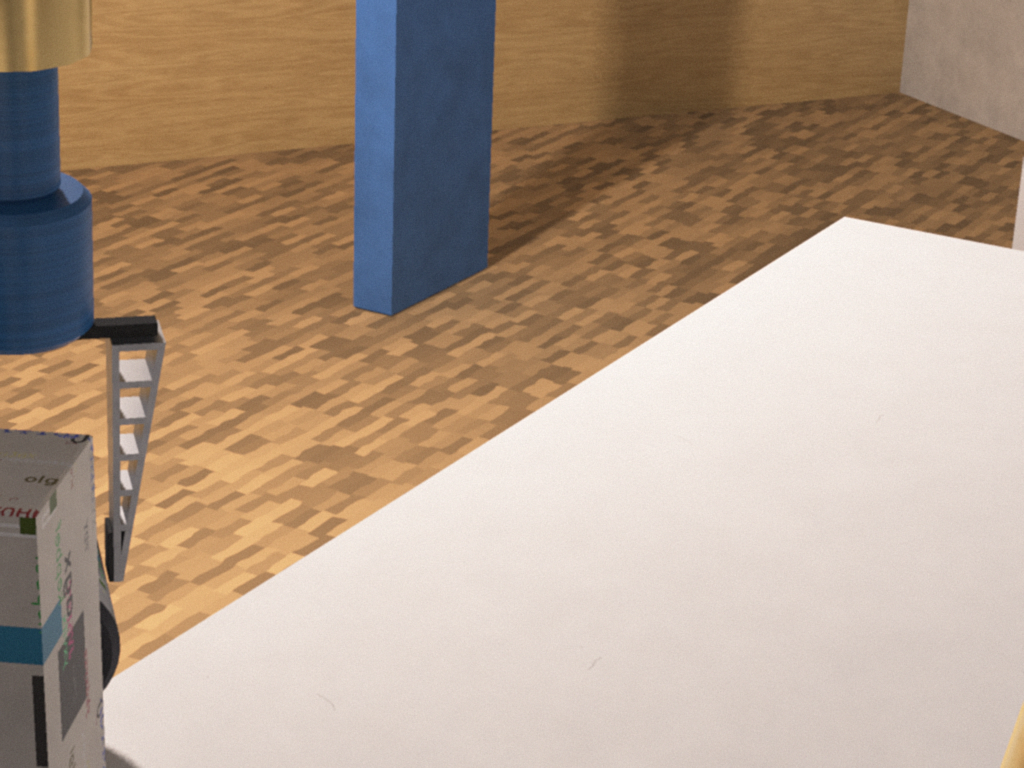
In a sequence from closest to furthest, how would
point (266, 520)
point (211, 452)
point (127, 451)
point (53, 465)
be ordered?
point (53, 465) < point (127, 451) < point (266, 520) < point (211, 452)

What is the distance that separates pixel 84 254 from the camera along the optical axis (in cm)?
89.9

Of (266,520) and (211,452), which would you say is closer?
(266,520)

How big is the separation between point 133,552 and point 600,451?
136.8 cm

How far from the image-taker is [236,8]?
4135 millimetres

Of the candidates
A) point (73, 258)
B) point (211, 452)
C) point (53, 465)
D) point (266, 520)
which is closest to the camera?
point (53, 465)

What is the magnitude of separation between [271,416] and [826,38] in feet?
7.227

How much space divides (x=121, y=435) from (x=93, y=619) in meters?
0.360

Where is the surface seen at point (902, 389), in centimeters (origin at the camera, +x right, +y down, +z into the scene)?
(26.4, 0.4, 145.6)

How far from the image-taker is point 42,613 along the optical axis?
56.4cm

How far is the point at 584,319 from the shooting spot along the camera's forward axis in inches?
134.80

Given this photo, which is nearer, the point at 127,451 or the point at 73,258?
the point at 73,258

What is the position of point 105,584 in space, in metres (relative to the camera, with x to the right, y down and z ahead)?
(-0.182, 0.090, 0.964)

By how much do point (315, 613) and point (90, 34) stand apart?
374 mm

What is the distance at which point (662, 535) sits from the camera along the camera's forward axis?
123.1 cm

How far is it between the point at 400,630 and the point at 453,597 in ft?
0.154

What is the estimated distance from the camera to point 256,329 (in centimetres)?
332.9

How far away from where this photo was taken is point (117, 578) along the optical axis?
0.980 metres

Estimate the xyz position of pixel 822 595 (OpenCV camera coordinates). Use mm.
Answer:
(168, 115, 1168)

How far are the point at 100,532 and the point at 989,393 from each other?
1.462 m

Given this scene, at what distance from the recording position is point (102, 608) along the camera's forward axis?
934 millimetres

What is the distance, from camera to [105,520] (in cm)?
98.0
